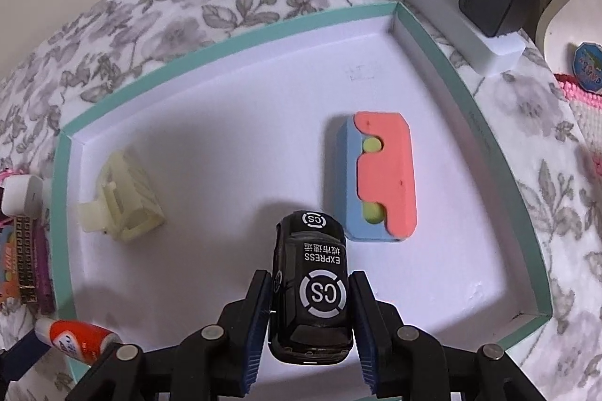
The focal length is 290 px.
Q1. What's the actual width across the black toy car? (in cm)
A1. About 2.8 cm, judging by the image.

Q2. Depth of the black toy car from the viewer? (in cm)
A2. It's 9.3 cm away.

